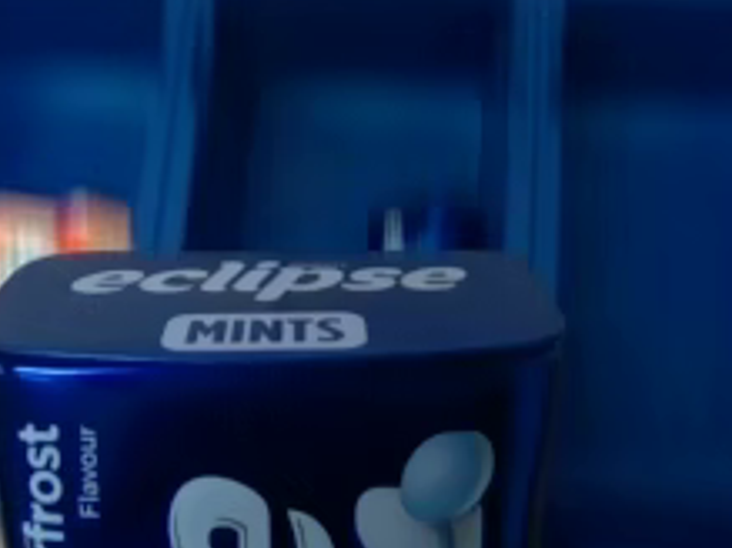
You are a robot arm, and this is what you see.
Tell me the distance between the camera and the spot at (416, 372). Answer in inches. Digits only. 2.6
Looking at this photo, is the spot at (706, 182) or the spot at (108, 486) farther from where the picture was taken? spot at (706, 182)
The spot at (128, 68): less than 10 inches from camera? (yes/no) No.
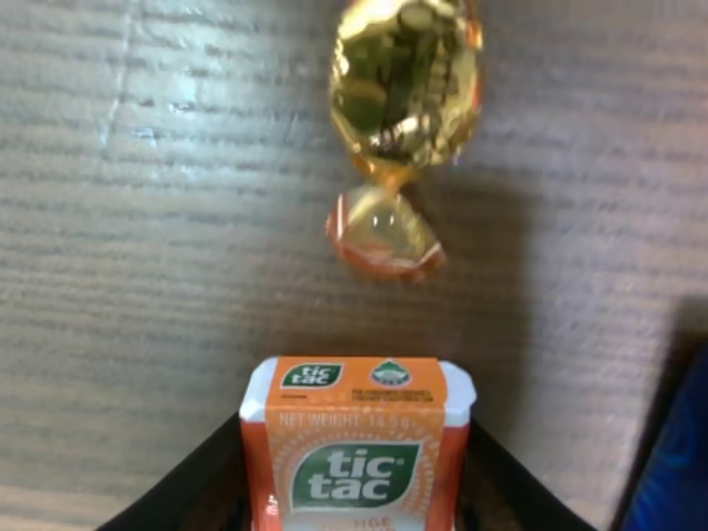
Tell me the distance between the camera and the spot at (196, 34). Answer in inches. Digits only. 2.8
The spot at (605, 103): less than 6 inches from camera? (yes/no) Yes.
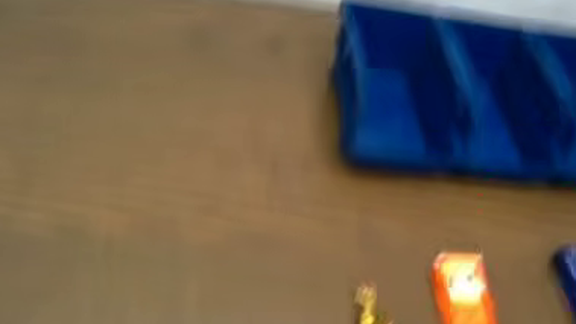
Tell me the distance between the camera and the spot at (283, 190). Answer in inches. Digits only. 15.9
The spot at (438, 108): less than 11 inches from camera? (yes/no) No.
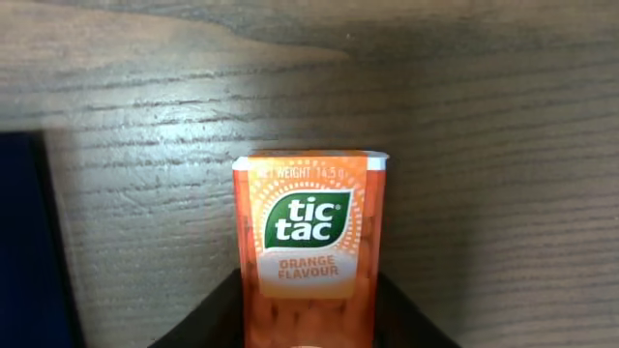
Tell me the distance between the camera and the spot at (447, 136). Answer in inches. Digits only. 3.6
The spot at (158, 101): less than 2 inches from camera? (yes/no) No.
